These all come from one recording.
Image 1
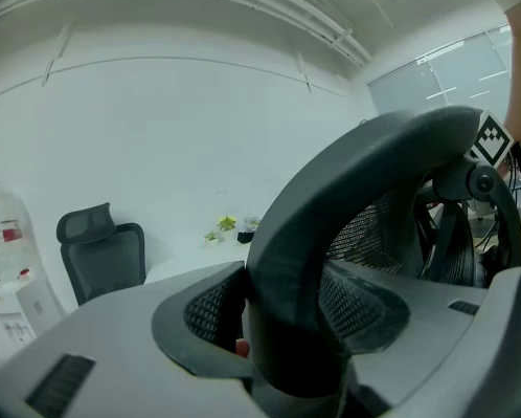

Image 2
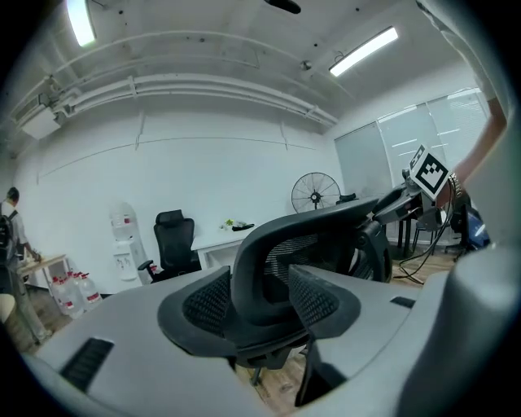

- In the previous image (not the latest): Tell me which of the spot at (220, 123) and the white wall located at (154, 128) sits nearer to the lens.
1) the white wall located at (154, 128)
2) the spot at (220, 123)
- 1
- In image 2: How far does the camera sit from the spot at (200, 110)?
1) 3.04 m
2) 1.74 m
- 2
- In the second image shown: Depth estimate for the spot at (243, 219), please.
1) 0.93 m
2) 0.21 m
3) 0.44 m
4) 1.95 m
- 4
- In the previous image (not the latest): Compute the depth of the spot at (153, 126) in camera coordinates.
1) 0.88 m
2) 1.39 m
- 1
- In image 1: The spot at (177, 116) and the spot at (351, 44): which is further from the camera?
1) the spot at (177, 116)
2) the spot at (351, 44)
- 2
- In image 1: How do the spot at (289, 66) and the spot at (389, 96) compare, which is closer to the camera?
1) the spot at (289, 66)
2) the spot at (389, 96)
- 1
